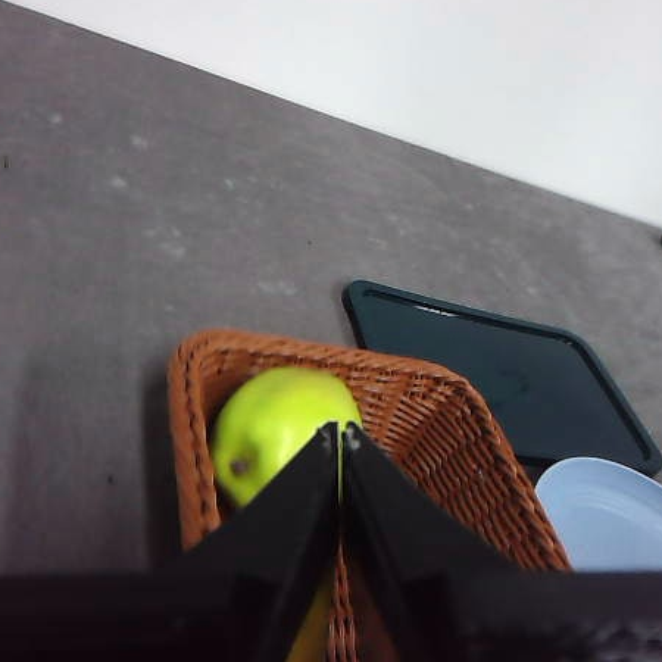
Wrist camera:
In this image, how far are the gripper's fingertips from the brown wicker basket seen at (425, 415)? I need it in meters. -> 0.284
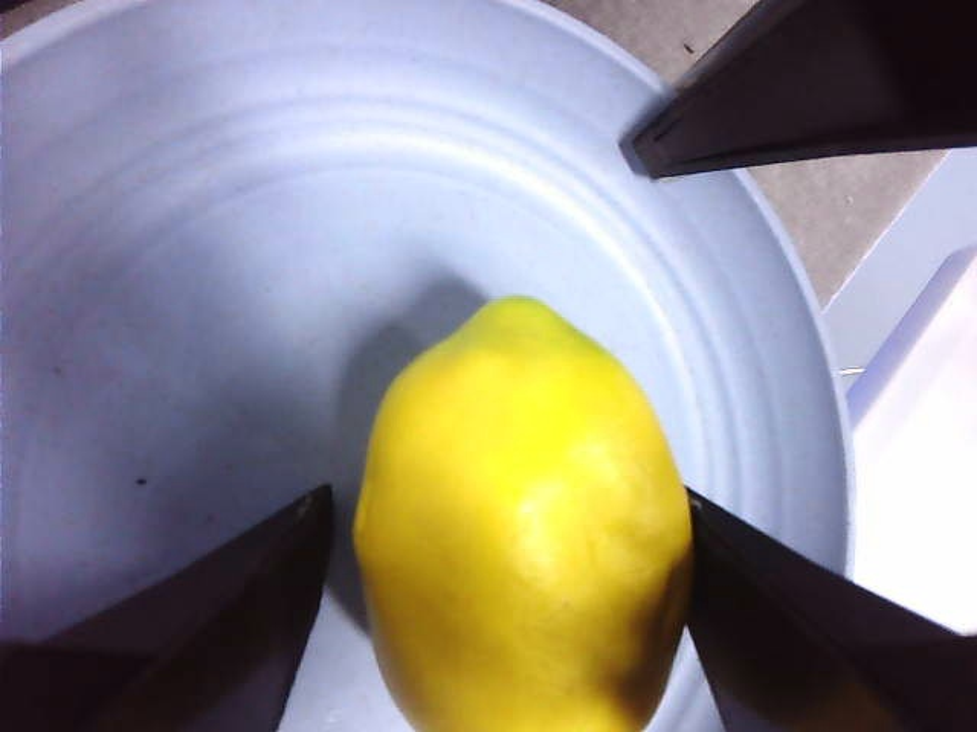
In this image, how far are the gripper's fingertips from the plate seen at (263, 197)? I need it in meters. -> 0.084
